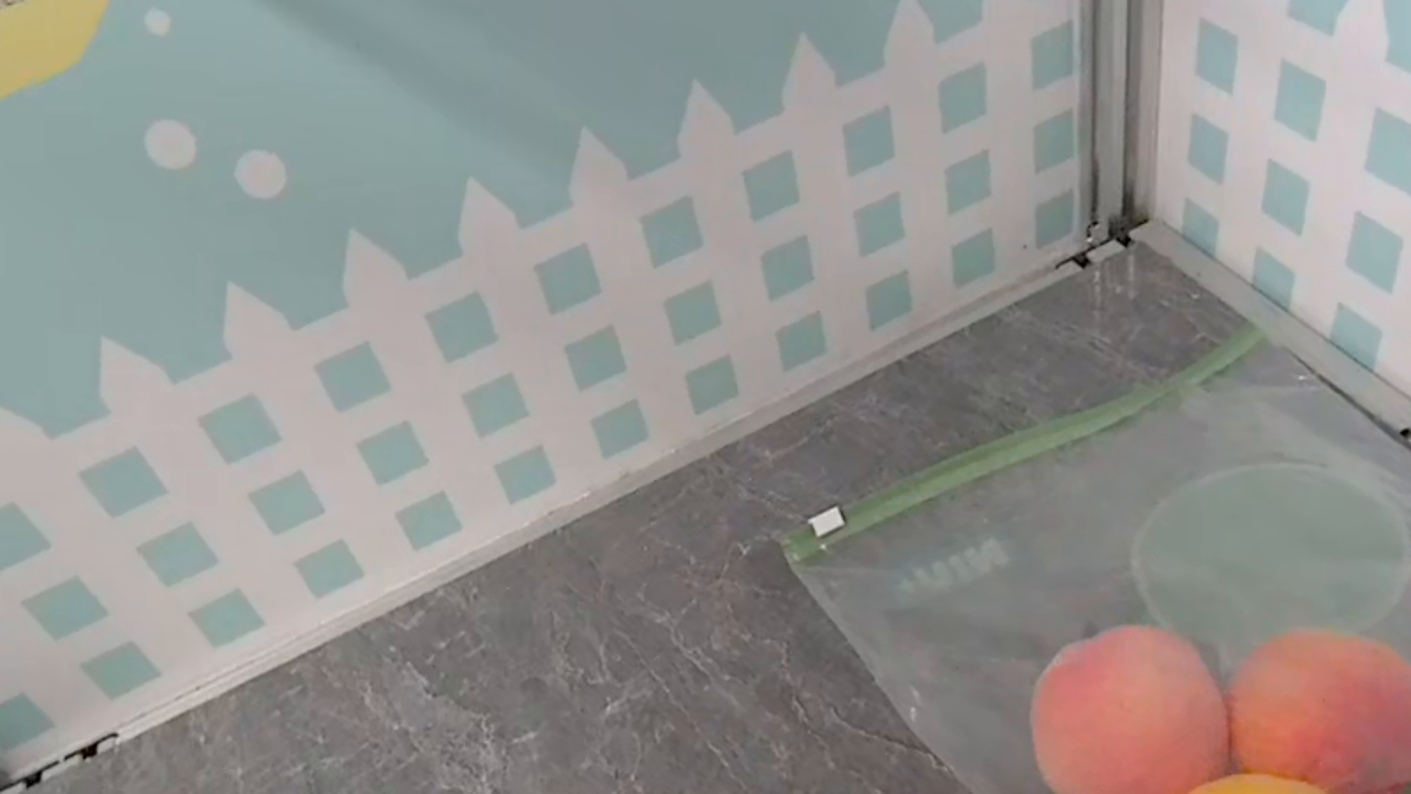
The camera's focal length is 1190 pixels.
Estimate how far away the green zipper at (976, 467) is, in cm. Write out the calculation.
Actual size ≈ 26.3 cm
Edges: (786, 552), (1266, 338)
Size in pixels = √((1266 - 786)² + (552 - 338)²) = 526 px
Distance = focal length × actual size / size in pixels = 1190 × 26.3 / 526 = 59.5 cm
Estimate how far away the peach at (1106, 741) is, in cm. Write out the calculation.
Actual size ≈ 6.9 cm
Edges: (1050, 787), (1205, 662)
Size in pixels = √((1205 - 1050)² + (787 - 662)²) = 199 px
Distance = focal length × actual size / size in pixels = 1190 × 6.9 / 199 = 41.3 cm
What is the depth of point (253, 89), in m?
0.51
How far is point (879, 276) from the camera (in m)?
0.70
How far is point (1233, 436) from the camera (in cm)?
55.8
